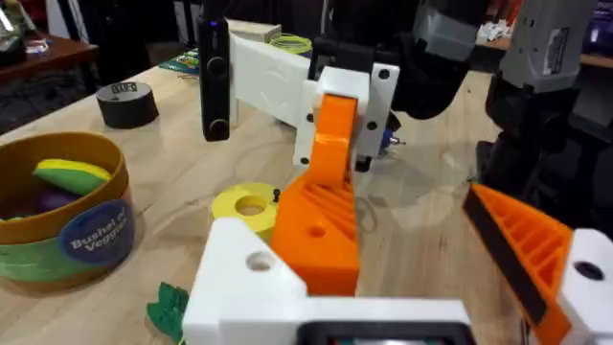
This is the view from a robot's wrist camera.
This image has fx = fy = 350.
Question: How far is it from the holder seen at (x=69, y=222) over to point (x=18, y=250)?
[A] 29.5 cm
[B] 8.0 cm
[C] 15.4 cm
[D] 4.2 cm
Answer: [D] 4.2 cm

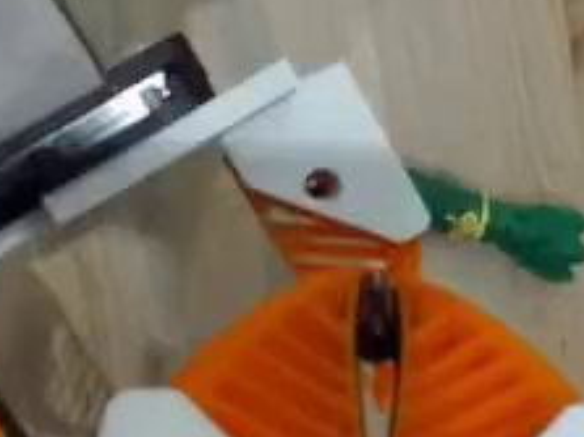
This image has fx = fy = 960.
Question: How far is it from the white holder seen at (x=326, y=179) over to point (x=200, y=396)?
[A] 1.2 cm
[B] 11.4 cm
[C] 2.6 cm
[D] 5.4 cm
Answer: [B] 11.4 cm

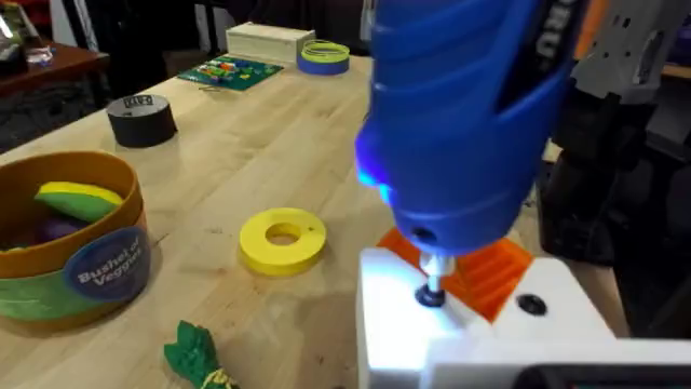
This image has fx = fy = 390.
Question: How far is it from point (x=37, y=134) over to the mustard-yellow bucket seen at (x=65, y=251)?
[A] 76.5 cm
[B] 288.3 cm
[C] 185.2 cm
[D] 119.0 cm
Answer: [B] 288.3 cm

